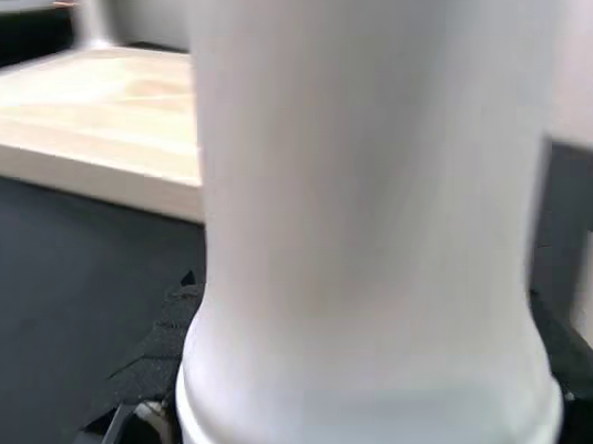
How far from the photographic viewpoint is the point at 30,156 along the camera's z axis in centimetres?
38.7

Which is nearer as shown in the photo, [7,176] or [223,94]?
[223,94]

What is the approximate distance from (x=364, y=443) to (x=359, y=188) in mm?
32

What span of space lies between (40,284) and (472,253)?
0.976 ft

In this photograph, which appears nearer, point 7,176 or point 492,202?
point 492,202

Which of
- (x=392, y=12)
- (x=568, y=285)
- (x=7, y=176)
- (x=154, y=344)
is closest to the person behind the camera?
(x=392, y=12)

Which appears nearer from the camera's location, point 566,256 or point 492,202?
point 492,202

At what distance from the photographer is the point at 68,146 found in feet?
1.287

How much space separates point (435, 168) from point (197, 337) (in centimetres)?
4.1

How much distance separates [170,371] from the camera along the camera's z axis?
0.218ft

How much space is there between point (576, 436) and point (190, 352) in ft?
0.187

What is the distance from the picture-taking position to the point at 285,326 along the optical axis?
0.061m

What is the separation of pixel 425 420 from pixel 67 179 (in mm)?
389

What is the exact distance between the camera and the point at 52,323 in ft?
0.856

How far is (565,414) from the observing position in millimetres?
63

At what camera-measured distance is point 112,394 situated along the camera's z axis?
0.063 meters

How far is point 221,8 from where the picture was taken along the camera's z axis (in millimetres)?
57

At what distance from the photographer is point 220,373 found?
6.1cm

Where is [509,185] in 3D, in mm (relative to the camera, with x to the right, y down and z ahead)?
(29, -5, 61)

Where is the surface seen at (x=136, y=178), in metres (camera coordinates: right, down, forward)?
(-0.124, -0.033, 0.356)

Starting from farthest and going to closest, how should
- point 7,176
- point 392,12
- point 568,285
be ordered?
point 7,176
point 568,285
point 392,12

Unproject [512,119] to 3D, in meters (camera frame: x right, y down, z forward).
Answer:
(0.028, -0.013, 0.058)
